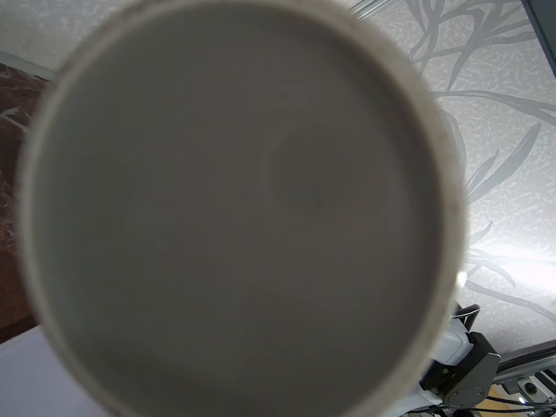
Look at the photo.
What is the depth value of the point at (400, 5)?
About 0.667 m
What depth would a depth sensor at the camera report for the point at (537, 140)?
About 0.650 m
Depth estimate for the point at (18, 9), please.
About 0.304 m
